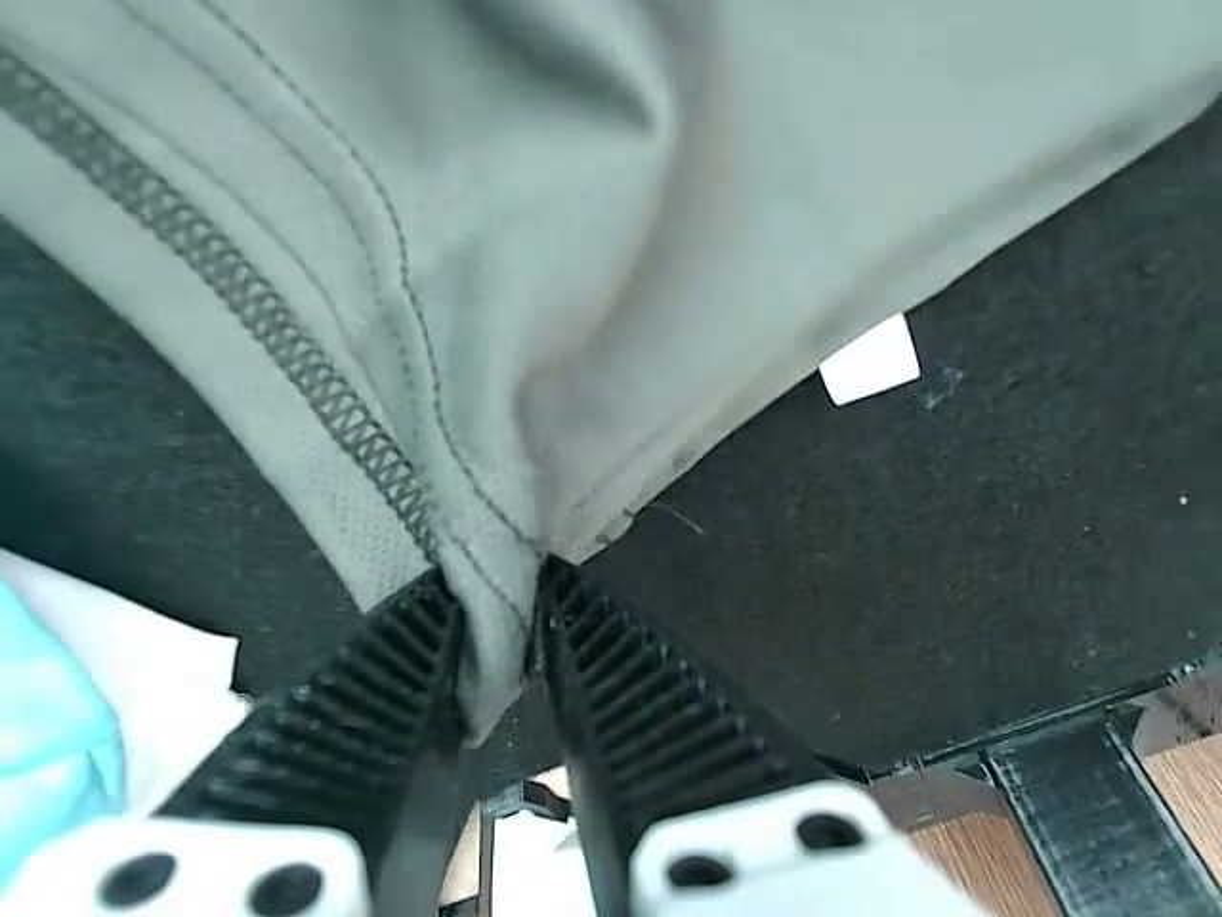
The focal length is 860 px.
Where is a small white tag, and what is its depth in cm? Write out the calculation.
Pixel: (871, 360)
Endpoints: (824, 379), (912, 344)
Apparent size = sqrt((912 - 824)**2 + (379 - 344)**2) = 95 px
Real size ~ 1.6 cm
Depth = focal length * real size / apparent size = 860 * 1.6 / 95 = 14.5 cm
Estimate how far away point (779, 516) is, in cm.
17.3
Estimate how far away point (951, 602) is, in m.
0.194
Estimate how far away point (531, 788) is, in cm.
22.3
